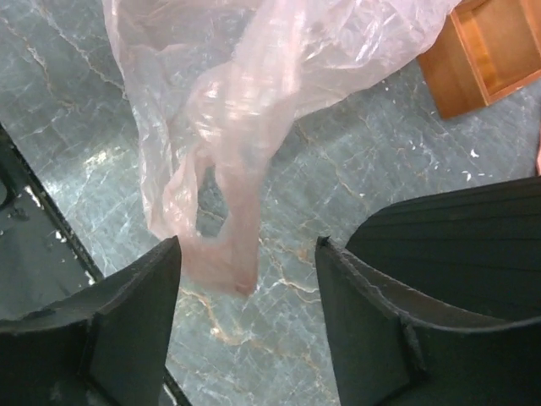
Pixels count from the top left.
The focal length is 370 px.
pixel [445, 70] / pixel [367, 154] distance (millimetres) = 105
pixel [256, 298] z distance from camera (millimetres) = 288
depth at pixel [19, 48] (millimetres) = 236
spatial distance pixel [19, 48] to pixel [483, 151] (millimetres) = 418
point-to-point distance pixel [52, 34]–pixel [465, 221] (millimetres) = 294
